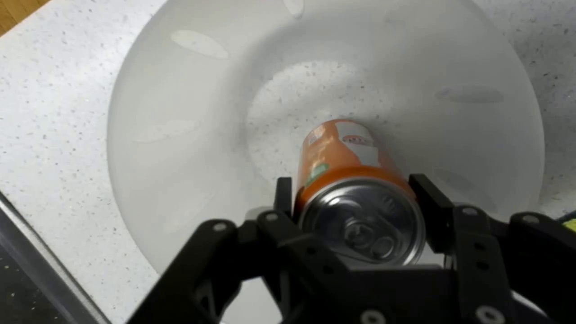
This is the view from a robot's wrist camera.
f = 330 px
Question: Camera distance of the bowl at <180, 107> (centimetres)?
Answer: I'd estimate 17.8 cm.

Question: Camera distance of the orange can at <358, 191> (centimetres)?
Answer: I'd estimate 13.0 cm.

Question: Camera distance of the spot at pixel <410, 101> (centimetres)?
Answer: I'd estimate 21.9 cm.

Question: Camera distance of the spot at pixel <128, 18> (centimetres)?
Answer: I'd estimate 22.0 cm.

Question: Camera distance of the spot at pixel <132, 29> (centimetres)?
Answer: I'd estimate 22.2 cm.

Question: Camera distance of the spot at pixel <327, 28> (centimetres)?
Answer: I'd estimate 20.9 cm.

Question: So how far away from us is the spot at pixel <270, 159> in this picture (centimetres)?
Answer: Roughly 24.4 cm.

